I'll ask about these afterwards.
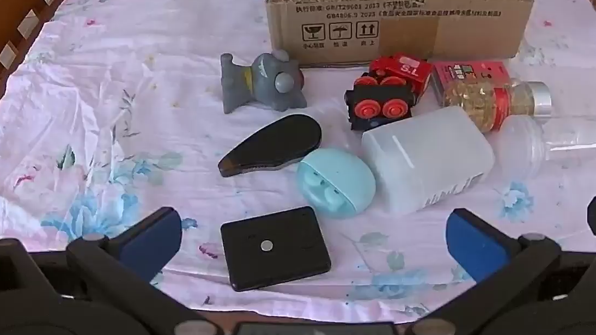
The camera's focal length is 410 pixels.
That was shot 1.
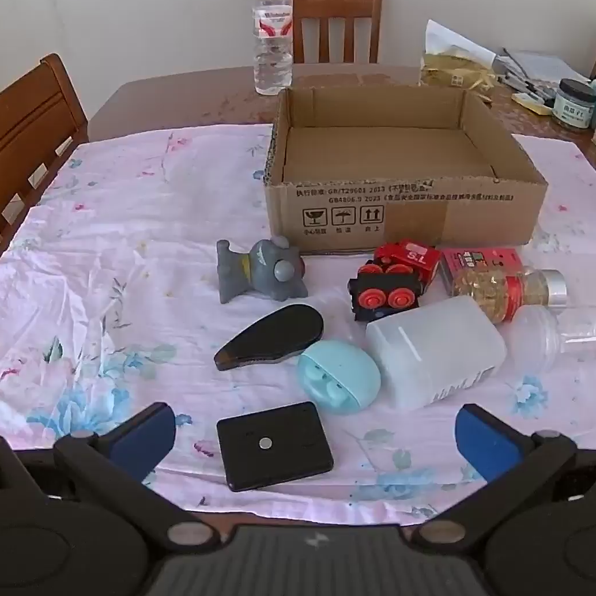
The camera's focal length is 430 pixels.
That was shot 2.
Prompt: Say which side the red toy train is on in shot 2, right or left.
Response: Right.

